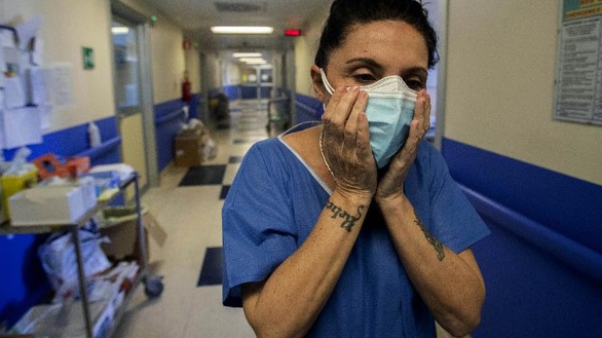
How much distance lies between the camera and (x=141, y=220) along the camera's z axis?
2672mm

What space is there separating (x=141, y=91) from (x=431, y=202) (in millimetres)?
4896

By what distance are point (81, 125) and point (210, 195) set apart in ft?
6.28

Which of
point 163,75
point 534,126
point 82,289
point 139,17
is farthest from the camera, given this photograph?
point 163,75

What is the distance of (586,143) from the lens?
4.26 feet

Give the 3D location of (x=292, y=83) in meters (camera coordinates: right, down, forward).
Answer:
(-0.20, -1.93, 9.23)

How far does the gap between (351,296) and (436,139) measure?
5.89ft

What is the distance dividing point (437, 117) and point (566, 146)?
0.98 meters

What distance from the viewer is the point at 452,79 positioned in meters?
2.18

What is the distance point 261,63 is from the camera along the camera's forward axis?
21661 mm

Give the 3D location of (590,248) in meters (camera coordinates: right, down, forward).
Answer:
(0.90, 0.25, 1.28)

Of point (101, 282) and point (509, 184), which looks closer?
point (509, 184)

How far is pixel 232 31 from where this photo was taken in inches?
312

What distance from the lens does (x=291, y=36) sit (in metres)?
8.21

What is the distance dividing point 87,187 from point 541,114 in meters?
1.90

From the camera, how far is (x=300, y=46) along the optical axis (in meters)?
7.80

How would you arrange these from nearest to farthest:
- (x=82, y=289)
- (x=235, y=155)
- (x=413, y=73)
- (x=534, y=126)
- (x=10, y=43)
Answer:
(x=413, y=73)
(x=534, y=126)
(x=82, y=289)
(x=10, y=43)
(x=235, y=155)

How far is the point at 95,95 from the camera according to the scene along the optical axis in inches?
135

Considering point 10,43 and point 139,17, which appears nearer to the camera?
point 10,43

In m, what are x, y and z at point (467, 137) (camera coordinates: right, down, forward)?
(0.83, -0.16, 2.04)

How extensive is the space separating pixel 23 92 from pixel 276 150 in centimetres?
201

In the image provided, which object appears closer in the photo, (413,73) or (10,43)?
(413,73)

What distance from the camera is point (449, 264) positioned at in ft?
2.54
